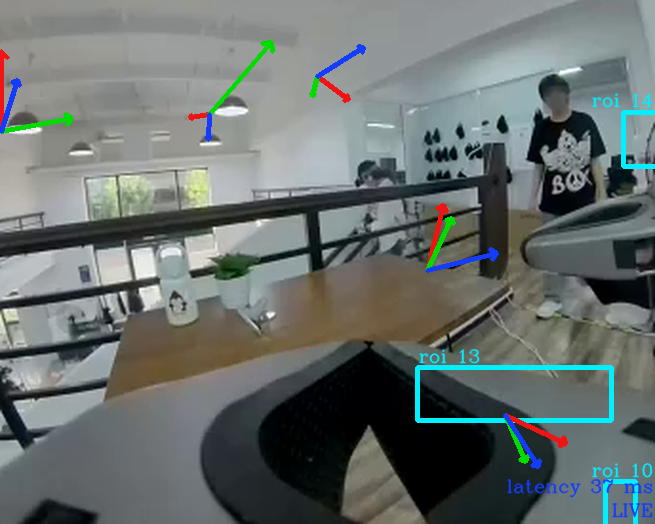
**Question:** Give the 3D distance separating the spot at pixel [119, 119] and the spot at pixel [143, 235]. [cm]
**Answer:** 641

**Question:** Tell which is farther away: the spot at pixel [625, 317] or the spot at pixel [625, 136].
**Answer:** spot at pixel [625, 136]

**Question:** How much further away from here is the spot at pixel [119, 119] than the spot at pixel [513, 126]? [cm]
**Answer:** 184

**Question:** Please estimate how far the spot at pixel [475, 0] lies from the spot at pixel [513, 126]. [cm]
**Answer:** 232

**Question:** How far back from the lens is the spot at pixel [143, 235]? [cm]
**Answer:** 98

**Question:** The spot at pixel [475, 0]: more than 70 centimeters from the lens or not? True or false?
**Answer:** true

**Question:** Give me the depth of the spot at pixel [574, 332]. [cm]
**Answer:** 164

